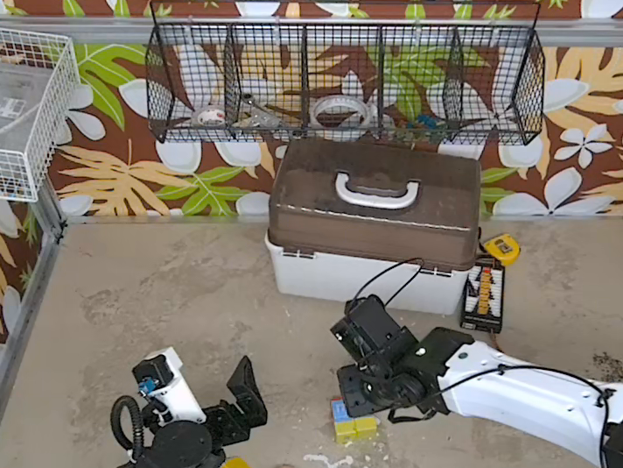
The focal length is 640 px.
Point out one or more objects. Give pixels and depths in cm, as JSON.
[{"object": "black battery holder", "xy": [484, 292], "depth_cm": 110.3}, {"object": "black wire basket", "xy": [307, 72], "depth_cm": 98.5}]
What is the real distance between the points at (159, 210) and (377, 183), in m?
0.49
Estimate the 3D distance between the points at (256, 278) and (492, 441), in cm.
48.4
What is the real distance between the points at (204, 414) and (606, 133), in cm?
84.9
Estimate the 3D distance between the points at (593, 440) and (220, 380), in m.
0.63
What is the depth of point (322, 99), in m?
1.00
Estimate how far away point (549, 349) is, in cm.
105.4
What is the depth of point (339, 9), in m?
0.94
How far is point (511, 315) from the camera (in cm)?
109.5
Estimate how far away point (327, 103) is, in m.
1.00
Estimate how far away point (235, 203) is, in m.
1.25
